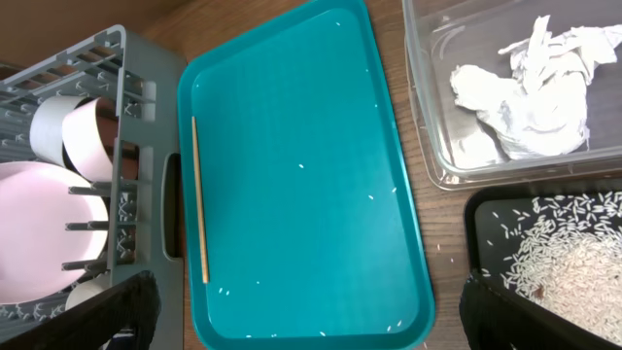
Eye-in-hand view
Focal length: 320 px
**Question:** By how much, and which way, is the teal tray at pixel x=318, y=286 off to the side of the gripper?
**Answer:** 1.0 centimetres right

**Question:** How far is the teal tray from me, looking through this camera?
a. 68.8 centimetres b. 35.6 centimetres
**Answer:** b.

